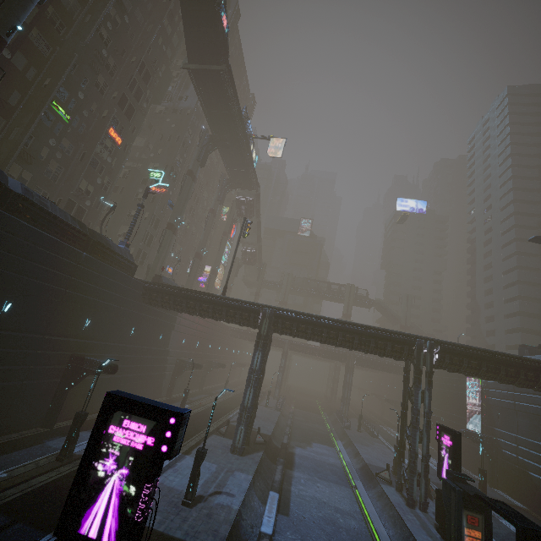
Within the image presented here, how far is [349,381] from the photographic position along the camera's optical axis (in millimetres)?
56250

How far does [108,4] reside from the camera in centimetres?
2794

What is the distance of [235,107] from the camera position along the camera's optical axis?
122 ft

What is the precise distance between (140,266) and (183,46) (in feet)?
148

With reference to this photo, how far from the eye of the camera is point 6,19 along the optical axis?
16281 mm

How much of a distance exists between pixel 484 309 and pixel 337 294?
105 ft

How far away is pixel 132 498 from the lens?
6516mm

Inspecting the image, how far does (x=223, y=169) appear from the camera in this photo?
68.6m

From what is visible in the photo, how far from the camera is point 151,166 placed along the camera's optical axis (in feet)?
146

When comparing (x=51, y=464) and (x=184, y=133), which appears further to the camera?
(x=184, y=133)

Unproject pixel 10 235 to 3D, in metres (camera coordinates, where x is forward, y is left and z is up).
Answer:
(14.67, 14.10, 1.90)

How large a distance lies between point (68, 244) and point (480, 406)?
155ft

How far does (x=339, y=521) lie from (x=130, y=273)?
82.0 feet

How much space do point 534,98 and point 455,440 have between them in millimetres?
86201

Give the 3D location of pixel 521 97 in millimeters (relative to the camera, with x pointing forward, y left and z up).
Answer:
(64438, -59907, 41180)

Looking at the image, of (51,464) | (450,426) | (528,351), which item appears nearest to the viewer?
(51,464)

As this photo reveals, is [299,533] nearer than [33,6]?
Yes

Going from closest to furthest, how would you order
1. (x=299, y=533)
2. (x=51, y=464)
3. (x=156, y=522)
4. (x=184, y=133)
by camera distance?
(x=156, y=522)
(x=51, y=464)
(x=299, y=533)
(x=184, y=133)

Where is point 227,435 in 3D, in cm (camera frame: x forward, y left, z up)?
(2584, 408, -1579)

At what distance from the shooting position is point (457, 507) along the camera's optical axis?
1453 cm

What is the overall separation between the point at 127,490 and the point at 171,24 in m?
52.5

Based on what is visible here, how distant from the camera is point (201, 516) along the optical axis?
13.0 meters

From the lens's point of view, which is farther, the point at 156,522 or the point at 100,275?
the point at 100,275
